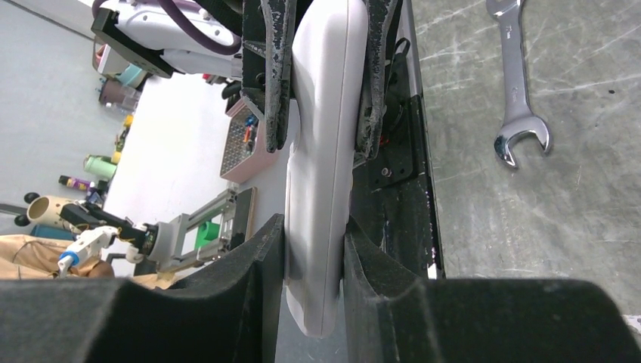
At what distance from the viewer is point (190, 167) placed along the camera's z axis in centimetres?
244.1

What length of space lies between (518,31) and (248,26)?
31.7 centimetres

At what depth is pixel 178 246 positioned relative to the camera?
3.009ft

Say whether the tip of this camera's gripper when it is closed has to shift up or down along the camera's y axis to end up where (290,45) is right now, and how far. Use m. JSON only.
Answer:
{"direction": "up", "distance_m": 0.061}

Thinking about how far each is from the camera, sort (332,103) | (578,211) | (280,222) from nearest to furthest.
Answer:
(332,103)
(280,222)
(578,211)

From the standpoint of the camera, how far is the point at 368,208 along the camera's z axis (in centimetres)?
43.1

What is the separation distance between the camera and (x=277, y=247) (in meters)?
0.11

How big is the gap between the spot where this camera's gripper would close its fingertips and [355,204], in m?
0.31

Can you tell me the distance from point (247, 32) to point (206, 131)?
261.8cm

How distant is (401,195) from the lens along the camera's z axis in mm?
397

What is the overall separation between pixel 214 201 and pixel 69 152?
231.6 cm

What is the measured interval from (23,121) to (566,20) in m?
3.15

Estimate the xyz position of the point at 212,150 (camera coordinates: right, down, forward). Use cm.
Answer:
(-88.7, -23.2, 255.5)

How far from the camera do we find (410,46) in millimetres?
471

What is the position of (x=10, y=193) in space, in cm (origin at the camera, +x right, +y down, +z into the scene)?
(-214.6, 9.0, 220.8)

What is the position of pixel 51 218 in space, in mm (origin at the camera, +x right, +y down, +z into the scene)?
(-1627, 226, 1915)

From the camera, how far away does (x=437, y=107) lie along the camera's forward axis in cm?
40.0

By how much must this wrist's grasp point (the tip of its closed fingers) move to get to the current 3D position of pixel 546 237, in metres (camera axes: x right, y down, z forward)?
(0.187, 0.028, 0.118)

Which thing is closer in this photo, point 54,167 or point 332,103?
point 332,103

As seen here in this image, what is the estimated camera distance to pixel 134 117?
243.0 centimetres

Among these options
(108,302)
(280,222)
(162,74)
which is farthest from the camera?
(162,74)

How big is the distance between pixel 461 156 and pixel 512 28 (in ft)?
0.48

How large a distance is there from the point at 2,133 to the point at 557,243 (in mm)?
3159

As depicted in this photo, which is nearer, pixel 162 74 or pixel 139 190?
pixel 162 74

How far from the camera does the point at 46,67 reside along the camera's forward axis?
2.48 meters

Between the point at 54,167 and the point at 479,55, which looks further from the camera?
the point at 54,167

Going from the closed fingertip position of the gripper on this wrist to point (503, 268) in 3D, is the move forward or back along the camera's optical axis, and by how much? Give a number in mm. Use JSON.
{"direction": "forward", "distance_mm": 136}
